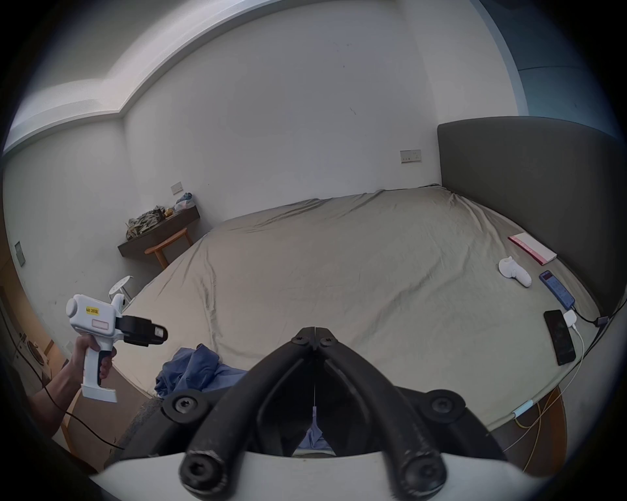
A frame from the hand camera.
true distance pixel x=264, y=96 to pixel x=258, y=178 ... 70.2 cm
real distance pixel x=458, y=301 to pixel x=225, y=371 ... 56.8 cm
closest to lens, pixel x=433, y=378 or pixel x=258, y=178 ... Pixel x=433, y=378
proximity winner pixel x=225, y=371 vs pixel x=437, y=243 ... Pixel x=225, y=371
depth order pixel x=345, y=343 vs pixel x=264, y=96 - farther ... Pixel x=264, y=96
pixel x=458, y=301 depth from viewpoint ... 35.4 cm
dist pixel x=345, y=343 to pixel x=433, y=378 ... 19.3 cm
